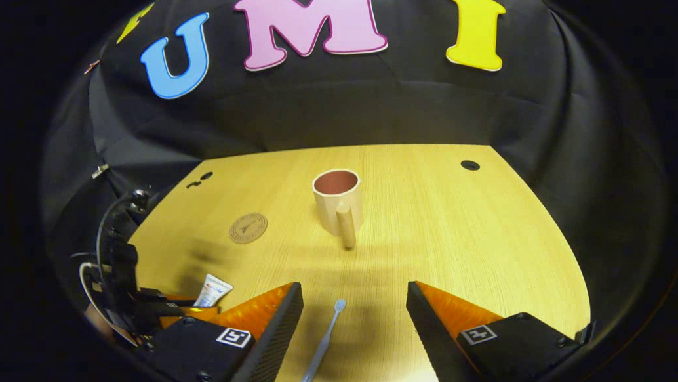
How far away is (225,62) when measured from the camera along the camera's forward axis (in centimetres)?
40.0

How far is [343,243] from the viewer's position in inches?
12.05

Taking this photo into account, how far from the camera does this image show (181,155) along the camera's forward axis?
69.1 cm

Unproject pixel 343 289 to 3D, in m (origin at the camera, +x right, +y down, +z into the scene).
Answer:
(0.005, 0.154, 0.261)

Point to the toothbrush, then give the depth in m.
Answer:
(322,346), 0.188 m

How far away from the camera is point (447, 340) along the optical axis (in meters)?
0.062

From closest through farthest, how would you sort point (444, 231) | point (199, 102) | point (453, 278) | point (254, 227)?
1. point (453, 278)
2. point (444, 231)
3. point (254, 227)
4. point (199, 102)

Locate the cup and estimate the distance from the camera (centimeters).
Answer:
(338, 201), 30.5 centimeters

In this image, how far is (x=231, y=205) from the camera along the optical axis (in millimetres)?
475

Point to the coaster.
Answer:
[248,228]

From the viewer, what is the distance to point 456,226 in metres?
0.320

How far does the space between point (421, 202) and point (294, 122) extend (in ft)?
1.392

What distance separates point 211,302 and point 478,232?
0.462 meters

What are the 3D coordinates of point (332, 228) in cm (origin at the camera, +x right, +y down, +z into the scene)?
(-1.2, 7.1, 34.6)

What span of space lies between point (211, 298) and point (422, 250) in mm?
351

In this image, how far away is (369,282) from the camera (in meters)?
0.266

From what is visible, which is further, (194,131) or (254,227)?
(194,131)

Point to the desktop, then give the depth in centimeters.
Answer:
[455,241], 29.5 centimeters

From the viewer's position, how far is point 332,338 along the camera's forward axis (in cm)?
20.0

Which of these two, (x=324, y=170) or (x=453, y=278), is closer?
(x=453, y=278)

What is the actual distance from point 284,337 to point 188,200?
62.9 centimetres
